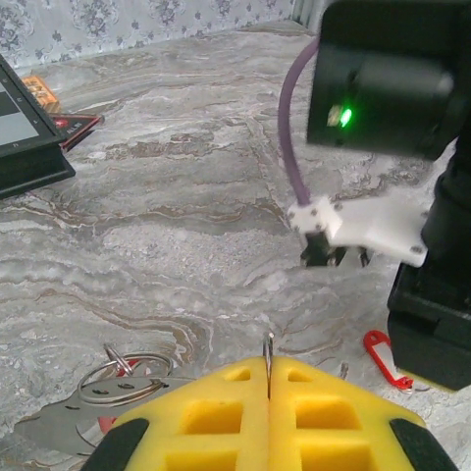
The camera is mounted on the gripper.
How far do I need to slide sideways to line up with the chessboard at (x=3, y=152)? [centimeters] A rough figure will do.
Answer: Left 22 centimeters.
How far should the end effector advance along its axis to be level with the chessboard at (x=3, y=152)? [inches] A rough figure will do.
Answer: 10 inches.
